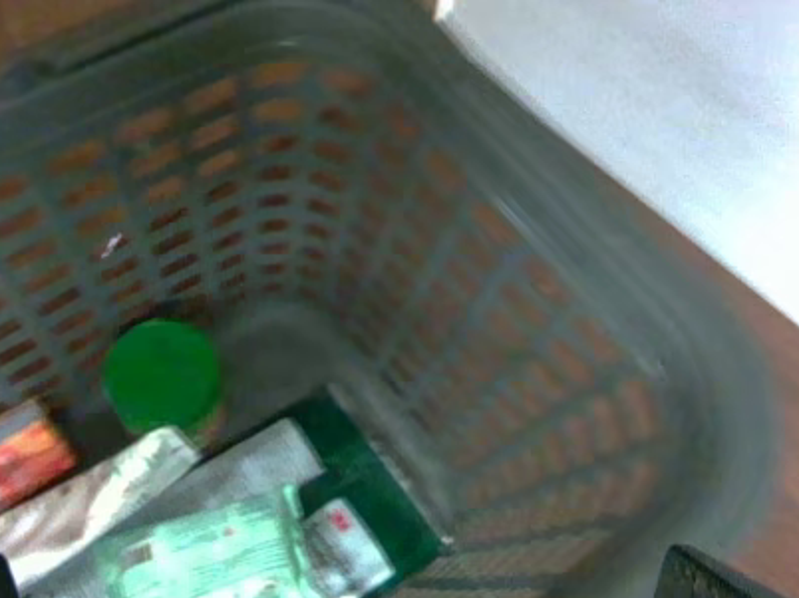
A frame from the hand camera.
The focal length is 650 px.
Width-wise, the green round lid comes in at 7.1 centimetres.
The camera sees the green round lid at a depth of 39.7 centimetres.
